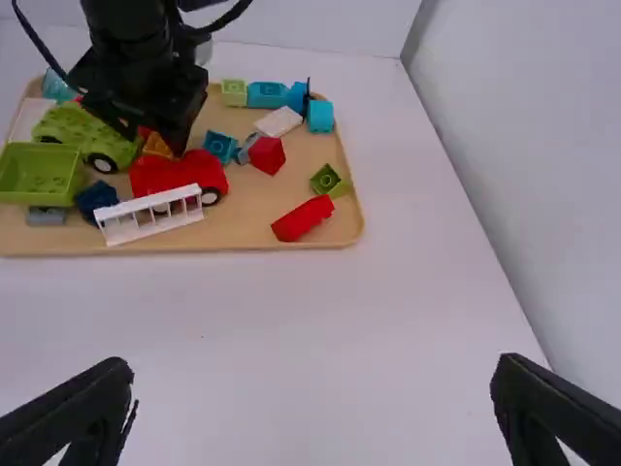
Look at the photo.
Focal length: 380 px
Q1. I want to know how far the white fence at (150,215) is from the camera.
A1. 36.7cm.

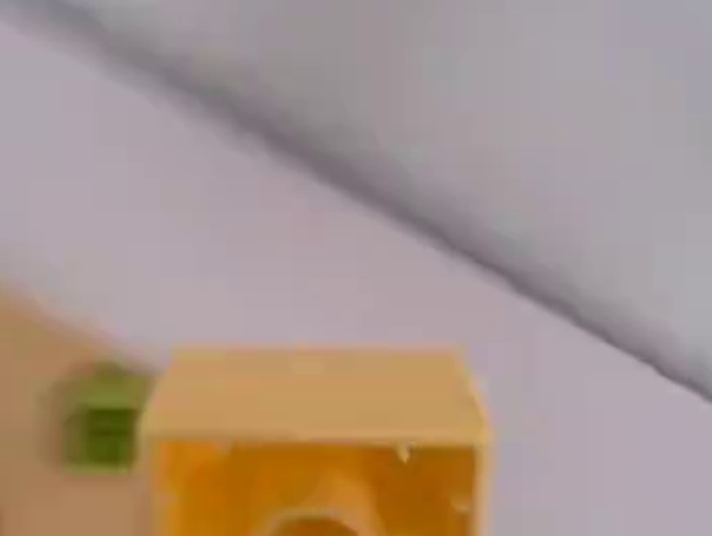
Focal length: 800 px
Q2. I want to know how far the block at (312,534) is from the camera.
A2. 7.3cm.

